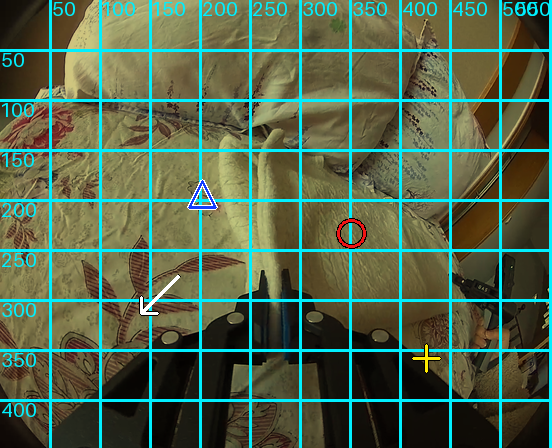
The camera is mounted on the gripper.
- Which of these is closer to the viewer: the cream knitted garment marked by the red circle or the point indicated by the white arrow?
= point indicated by the white arrow
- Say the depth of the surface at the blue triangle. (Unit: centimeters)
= 17.0
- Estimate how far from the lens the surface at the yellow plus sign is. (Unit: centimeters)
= 15.7
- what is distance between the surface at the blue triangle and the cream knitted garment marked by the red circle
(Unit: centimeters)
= 14.1
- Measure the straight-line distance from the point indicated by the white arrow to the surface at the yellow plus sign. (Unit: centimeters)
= 27.1
